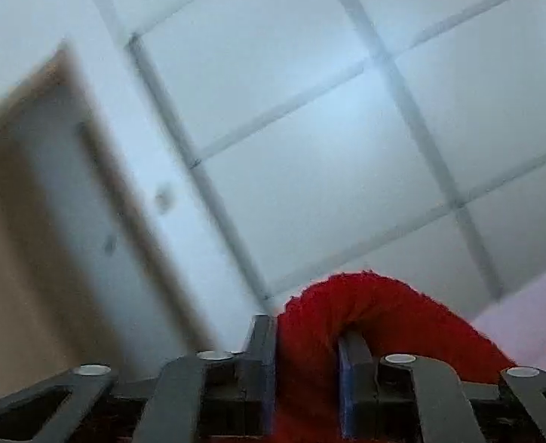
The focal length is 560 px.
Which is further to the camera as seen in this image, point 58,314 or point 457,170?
point 58,314

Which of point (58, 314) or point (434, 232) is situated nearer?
point (434, 232)

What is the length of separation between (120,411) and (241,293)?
7.607 ft

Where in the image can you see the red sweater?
(362, 294)

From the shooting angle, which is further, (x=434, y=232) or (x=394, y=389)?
(x=434, y=232)

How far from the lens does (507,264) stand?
6.762 feet

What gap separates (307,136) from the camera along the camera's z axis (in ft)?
7.236

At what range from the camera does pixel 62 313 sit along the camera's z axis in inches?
105.06

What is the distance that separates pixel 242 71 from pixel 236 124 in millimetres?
214

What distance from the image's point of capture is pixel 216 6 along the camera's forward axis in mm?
2176

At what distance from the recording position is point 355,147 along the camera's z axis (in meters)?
2.157

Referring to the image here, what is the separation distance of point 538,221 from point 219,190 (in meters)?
1.280

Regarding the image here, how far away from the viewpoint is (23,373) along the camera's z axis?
2.324m

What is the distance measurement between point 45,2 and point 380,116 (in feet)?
5.214

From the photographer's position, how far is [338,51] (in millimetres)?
2089

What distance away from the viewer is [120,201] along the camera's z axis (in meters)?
2.614

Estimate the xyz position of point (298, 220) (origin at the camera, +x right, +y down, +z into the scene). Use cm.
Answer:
(10.1, -0.4, 229.1)

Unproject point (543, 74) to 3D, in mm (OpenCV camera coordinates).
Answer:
(984, -539, 1878)
